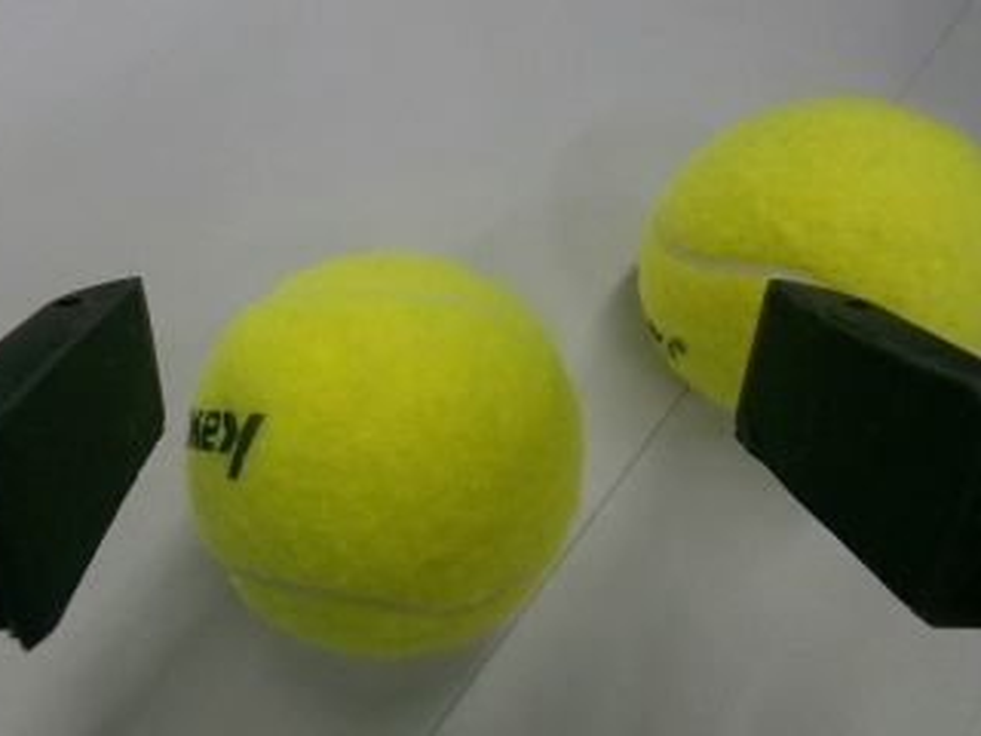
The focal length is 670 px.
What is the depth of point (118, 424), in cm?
8.5
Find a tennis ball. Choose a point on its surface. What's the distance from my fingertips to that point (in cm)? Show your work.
Where the fingertips would meet: pixel (436, 339), depth ≈ 10.8 cm
Tennis ball: pixel (387, 443), depth ≈ 8.4 cm
Forward = object depth − fingertip depth = 8.4 − 10.8 = -2.4 cm
Right of the fingertips ≈ -0.7 cm
Down from the fingertips ≈ 1.4 cm
Straight-line distance = √(forward² + right² + down²) = √((-2.4)² + (-0.7)² + 1.4²) = 2.9 cm
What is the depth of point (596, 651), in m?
0.14
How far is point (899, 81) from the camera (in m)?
0.21
